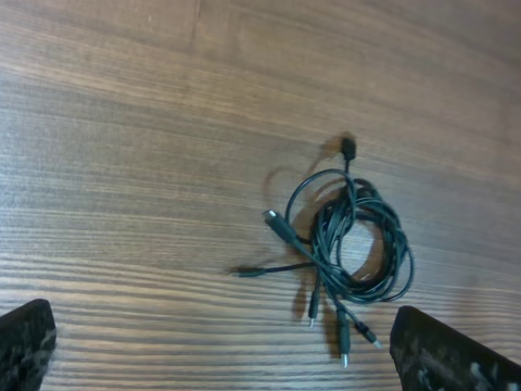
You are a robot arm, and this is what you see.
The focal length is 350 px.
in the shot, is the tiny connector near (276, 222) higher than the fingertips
Yes
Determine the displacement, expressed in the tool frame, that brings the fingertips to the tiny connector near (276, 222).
1.4 inches to the right; 2.1 inches down; 5.7 inches forward
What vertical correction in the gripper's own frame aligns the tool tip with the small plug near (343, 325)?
6.3 inches down
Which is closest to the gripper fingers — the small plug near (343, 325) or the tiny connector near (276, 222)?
The tiny connector
